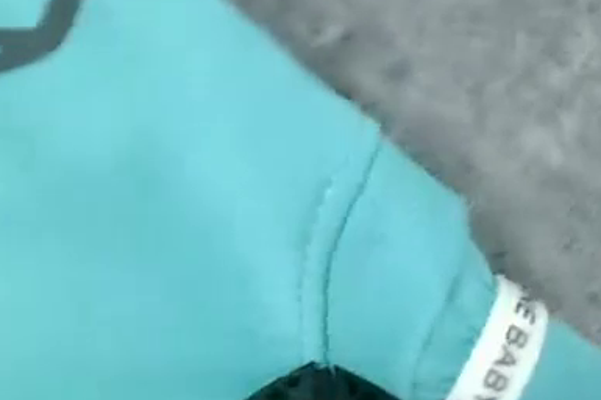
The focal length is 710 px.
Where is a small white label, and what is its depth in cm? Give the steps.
Position in the image: (495, 366)
Edge pixels: (470, 356), (527, 380)
Size in pixels = sqrt((527 - 470)**2 + (380 - 356)**2) = 62 px
Real size ~ 1.2 cm
Distance = focal length * real size / size in pixels = 710 * 1.2 / 62 = 13.7 cm
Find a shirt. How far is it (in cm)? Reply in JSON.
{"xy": [120, 239], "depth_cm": 11.3}
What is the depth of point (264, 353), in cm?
12.1
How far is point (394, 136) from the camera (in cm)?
12.5
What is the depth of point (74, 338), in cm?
11.4
